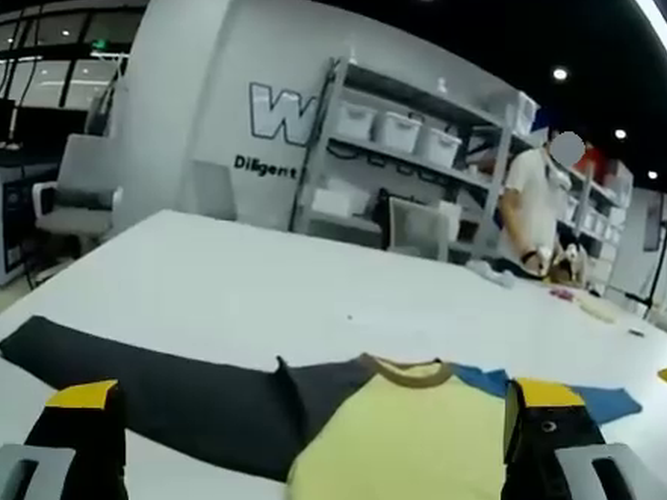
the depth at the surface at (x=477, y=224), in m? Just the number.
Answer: 2.761
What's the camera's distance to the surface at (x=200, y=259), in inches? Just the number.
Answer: 23.8
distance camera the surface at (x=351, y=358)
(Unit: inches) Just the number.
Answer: 15.0
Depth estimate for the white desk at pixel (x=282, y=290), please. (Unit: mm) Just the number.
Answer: 562
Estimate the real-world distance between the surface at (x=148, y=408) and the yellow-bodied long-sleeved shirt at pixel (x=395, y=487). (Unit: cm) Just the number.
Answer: 21.2
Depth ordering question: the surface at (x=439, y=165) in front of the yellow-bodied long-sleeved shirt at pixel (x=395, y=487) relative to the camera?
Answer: No
